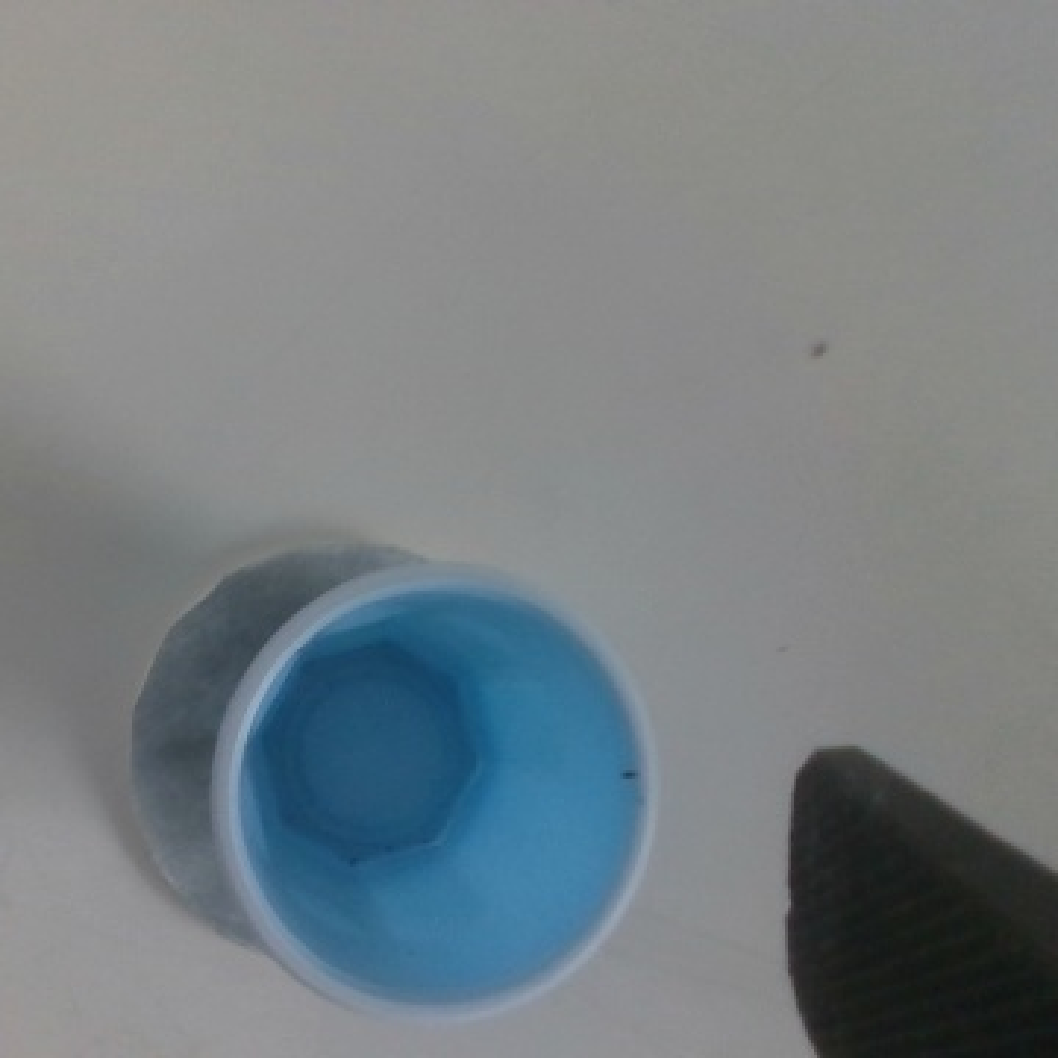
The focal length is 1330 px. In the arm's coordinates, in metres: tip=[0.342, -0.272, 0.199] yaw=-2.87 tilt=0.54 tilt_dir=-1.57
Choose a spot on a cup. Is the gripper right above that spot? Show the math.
Cup: pixel (395, 745)
Spot straight below the gripper: (268, 777)
Gap right in the image ≈ 0.026 m
Gap up in the image ≈ 0.005 m
Image right, in the arm's axes = (cos(yaw), sin(yaw)) = (cos(-2.87), sin(-2.87)) = (-0.963, -0.268)
Image up, in the arm's axes = (-sin(yaw), cos(yaw)) = (0.268, -0.963)
Move = gap right * image right + gap up * image up = 0.026 * (-0.963, -0.268) + 0.005 * (0.268, -0.963) = (-0.024, -0.012) m
New position = tip + move = (0.342, -0.272) + (-0.024, -0.012) = (0.318, -0.284) m
Length of the move = sqrt((-0.024)^2 + (-0.012)^2) = 0.027 m
Lined up (within 0.02 m)? 0.027 >= 0.02, so no
